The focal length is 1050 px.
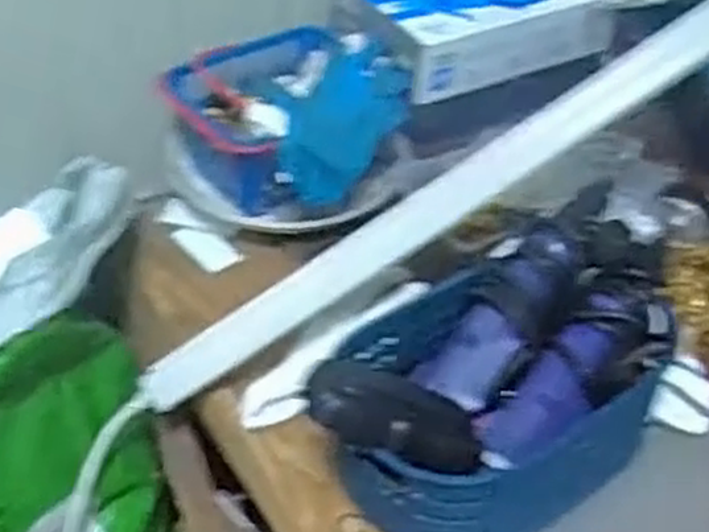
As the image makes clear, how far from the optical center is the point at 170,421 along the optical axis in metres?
0.780

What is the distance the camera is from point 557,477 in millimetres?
600

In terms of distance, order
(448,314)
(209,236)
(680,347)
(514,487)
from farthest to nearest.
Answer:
(209,236) > (680,347) > (448,314) > (514,487)

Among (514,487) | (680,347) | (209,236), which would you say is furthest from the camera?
(209,236)

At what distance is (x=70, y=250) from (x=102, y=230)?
33 mm

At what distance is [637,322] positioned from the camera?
0.658m

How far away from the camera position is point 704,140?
93.4 centimetres

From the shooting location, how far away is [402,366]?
659 mm

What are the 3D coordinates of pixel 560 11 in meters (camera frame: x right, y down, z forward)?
(0.177, -0.219, 0.898)

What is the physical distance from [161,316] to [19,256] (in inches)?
6.01

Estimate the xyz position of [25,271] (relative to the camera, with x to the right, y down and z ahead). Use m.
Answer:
(-0.213, 0.003, 0.677)

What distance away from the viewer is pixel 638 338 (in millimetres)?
653

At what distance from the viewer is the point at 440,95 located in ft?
2.869

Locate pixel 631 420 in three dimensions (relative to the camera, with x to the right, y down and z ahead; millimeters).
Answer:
(176, 98, 663)

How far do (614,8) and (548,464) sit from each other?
48.5cm

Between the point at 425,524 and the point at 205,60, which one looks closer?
the point at 425,524

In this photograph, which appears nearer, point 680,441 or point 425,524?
point 425,524

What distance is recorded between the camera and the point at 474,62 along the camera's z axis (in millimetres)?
883

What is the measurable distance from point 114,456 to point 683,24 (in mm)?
492

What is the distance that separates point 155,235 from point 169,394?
0.635ft

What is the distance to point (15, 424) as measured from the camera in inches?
27.45

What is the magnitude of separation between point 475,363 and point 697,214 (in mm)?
196

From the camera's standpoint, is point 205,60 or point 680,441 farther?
point 205,60
